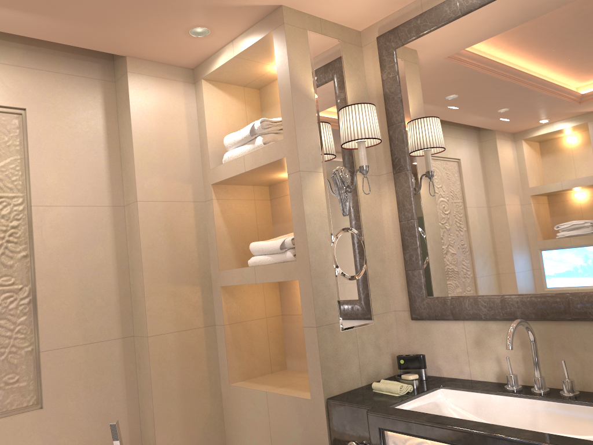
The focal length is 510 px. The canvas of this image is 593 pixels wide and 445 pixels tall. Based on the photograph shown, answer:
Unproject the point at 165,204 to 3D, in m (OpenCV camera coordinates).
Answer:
(-0.65, -0.09, 2.54)

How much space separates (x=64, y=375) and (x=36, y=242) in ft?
1.97

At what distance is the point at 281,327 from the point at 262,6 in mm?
1619

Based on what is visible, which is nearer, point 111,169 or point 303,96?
point 303,96

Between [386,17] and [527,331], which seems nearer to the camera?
[527,331]

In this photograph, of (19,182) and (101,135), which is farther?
(101,135)

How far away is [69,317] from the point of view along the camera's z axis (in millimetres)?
2318

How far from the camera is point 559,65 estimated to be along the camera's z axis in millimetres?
1801

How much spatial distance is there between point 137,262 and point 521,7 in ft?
6.41

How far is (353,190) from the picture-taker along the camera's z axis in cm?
222

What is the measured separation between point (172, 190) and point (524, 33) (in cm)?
170

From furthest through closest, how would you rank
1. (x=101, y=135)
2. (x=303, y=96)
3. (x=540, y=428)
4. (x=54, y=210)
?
(x=101, y=135), (x=54, y=210), (x=303, y=96), (x=540, y=428)

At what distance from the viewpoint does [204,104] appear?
2.68 m

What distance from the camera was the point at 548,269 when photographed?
184 centimetres

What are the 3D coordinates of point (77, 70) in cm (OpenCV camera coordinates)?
(-107, -74, 250)

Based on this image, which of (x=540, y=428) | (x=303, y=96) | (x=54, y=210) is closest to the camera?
(x=540, y=428)

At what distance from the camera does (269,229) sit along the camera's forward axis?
2.85 meters

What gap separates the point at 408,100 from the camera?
2.28 meters

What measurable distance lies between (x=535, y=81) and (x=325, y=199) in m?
0.91

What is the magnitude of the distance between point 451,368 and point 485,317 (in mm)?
303

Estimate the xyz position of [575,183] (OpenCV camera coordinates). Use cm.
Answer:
(96, -13, 177)

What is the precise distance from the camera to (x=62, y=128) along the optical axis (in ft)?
7.92

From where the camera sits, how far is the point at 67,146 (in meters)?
2.42
